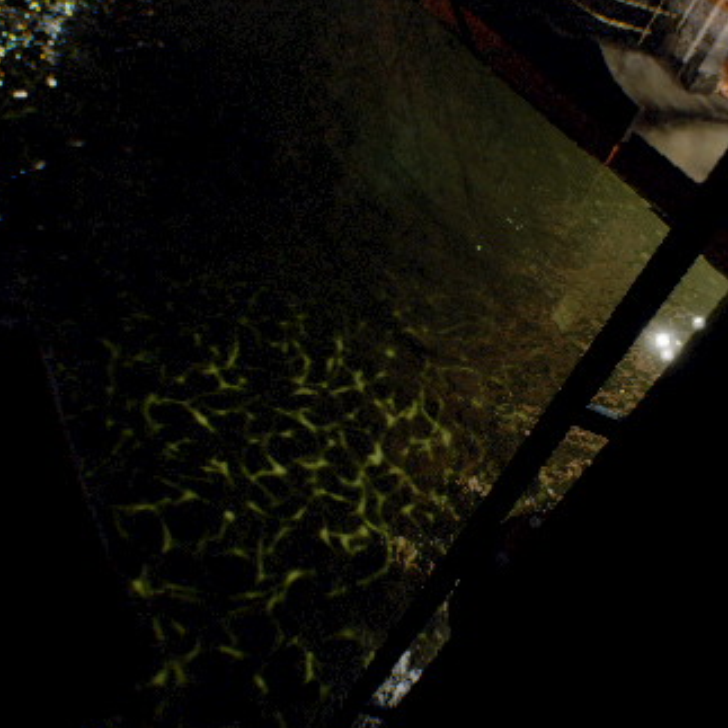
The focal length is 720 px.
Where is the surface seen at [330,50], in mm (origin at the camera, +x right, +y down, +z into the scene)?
(-659, -7433, 17376)

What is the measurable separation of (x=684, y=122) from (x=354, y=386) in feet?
23.8

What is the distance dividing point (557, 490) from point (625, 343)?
395 inches

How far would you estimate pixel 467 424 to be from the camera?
12.1m

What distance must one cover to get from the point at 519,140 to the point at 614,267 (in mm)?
3049

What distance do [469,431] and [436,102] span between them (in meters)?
7.12

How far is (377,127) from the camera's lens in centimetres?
1645

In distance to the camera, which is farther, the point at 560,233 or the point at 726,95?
the point at 726,95

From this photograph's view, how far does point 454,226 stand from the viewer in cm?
1483

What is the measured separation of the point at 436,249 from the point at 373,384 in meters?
3.86

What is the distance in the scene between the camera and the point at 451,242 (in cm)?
1481

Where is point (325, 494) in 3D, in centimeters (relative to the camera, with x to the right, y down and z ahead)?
(-45, 184, 1041)

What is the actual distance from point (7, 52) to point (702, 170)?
1330 centimetres

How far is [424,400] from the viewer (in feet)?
40.1

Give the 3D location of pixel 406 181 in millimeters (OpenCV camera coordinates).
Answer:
(1040, -3970, 15665)

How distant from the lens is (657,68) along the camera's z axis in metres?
12.2

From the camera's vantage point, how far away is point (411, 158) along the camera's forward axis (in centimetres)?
1571

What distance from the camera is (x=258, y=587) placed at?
895 cm

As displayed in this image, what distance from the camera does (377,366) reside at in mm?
12601
